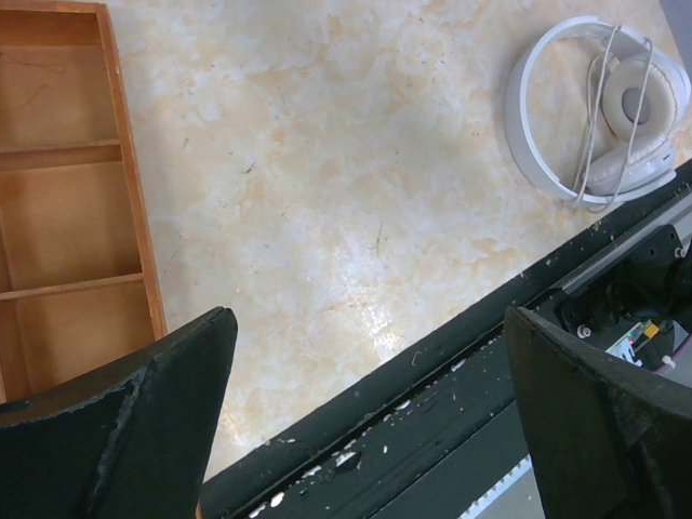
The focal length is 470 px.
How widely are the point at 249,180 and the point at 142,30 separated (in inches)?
5.19

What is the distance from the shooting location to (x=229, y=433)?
1.160 feet

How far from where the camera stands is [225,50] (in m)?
0.370

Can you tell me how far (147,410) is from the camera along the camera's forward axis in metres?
0.093

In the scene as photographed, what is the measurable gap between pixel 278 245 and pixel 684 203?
0.493m

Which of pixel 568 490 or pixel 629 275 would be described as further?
pixel 629 275

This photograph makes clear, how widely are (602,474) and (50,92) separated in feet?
1.242

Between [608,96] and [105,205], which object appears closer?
[105,205]

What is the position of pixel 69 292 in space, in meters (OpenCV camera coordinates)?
(-0.179, 0.021, 0.311)

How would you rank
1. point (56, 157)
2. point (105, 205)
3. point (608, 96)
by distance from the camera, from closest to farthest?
point (56, 157) < point (105, 205) < point (608, 96)

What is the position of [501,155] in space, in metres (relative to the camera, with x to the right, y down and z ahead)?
(0.153, -0.103, 0.453)

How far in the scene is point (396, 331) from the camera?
404mm

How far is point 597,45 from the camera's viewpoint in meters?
0.504

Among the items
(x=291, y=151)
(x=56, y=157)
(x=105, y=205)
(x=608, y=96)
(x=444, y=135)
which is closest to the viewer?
(x=56, y=157)

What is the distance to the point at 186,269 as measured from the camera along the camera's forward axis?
0.351 m

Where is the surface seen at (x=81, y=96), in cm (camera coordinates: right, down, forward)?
(-18.3, -11.3, 33.0)

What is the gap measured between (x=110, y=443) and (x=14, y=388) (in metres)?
0.258

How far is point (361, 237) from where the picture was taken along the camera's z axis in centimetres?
39.8

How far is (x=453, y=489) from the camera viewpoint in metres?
0.404

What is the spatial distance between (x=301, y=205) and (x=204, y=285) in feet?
0.320

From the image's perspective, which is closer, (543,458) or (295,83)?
(543,458)

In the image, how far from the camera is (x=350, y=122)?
402 millimetres
